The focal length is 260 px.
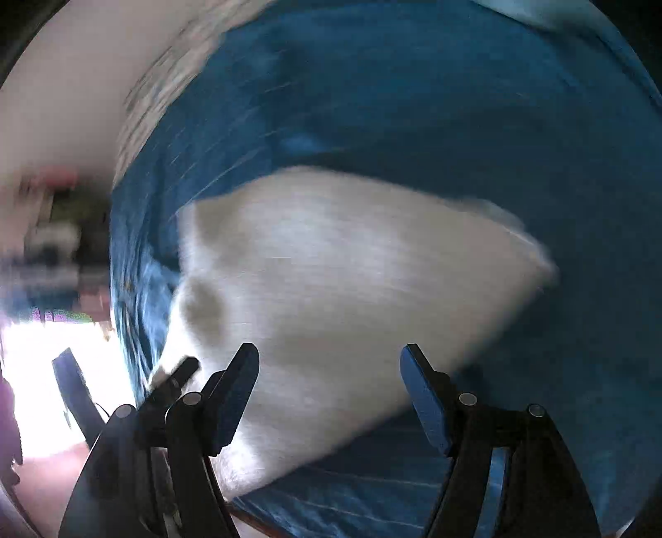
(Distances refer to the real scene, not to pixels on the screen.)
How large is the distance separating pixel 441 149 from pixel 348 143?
0.252ft

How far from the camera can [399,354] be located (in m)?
0.17

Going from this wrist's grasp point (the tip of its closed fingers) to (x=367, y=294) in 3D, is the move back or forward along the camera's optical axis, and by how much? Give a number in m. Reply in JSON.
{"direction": "forward", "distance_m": 0.049}

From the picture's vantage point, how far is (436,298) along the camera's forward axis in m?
0.15

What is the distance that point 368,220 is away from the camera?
0.18 meters

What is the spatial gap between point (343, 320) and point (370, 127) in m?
0.16

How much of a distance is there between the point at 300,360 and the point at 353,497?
0.16 m

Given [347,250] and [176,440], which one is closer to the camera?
[176,440]

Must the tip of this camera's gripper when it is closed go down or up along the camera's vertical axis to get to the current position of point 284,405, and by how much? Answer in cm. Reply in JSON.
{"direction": "down", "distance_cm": 8.0}

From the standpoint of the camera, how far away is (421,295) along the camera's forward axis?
0.521ft

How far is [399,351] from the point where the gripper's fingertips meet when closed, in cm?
6.3

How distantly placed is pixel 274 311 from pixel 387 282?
0.348 feet

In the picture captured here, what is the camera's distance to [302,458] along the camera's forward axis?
217 mm

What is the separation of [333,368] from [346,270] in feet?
0.26

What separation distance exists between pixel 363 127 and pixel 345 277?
0.411 ft

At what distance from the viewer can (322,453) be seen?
0.20 m

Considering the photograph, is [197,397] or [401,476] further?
[401,476]

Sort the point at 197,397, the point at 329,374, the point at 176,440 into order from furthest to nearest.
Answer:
the point at 329,374
the point at 197,397
the point at 176,440

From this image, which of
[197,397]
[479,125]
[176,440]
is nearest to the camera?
[176,440]

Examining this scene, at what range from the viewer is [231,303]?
245 mm

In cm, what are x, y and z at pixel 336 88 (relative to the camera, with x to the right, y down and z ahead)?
(0.8, -18.5, 19.0)

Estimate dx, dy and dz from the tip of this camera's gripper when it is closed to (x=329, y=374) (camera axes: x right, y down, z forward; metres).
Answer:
(0.000, 0.038, 0.069)

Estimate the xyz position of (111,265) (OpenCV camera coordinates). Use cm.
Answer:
(-76.9, -6.4, 65.4)

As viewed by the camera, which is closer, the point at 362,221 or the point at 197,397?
the point at 197,397

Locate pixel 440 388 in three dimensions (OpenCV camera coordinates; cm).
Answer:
(4.1, 3.9, 8.1)

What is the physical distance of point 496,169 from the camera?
0.431ft

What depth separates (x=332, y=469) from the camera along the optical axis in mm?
201
